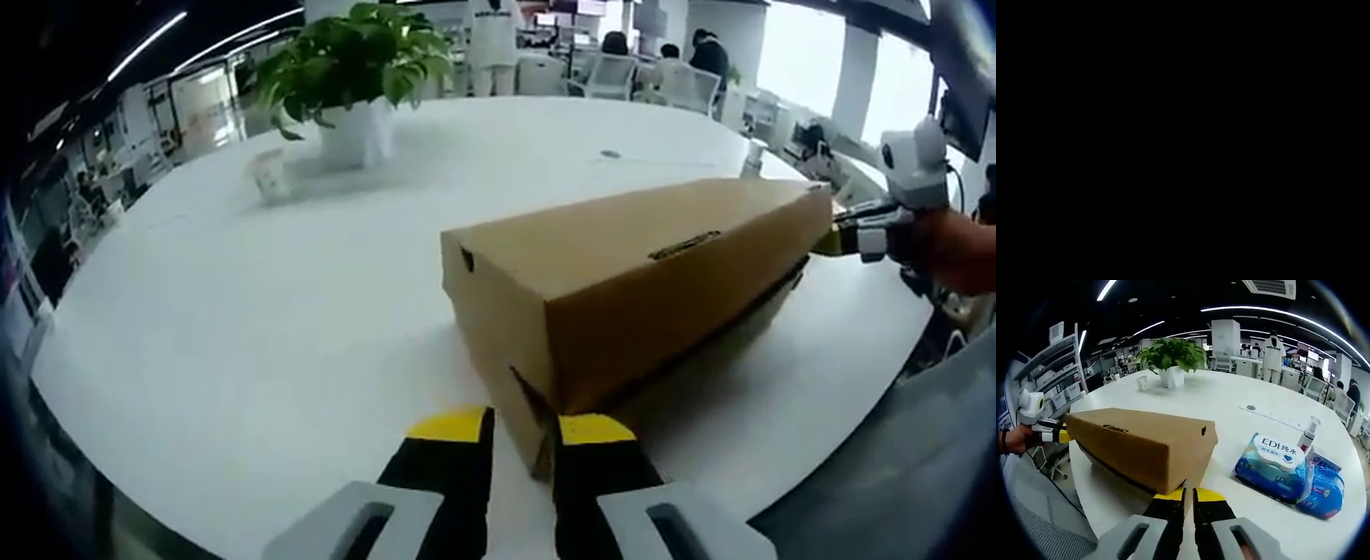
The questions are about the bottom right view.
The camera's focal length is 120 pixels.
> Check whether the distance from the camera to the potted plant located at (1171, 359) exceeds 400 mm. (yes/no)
yes
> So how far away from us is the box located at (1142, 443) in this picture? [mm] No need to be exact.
about 83 mm
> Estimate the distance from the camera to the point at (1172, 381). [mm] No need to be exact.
about 654 mm
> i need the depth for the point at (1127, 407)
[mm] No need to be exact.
about 517 mm
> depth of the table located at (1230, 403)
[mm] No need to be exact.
about 482 mm
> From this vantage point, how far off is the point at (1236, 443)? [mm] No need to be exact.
about 295 mm
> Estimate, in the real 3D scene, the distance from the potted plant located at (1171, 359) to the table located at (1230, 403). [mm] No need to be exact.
about 370 mm
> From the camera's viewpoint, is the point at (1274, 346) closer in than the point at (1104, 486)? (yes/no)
no
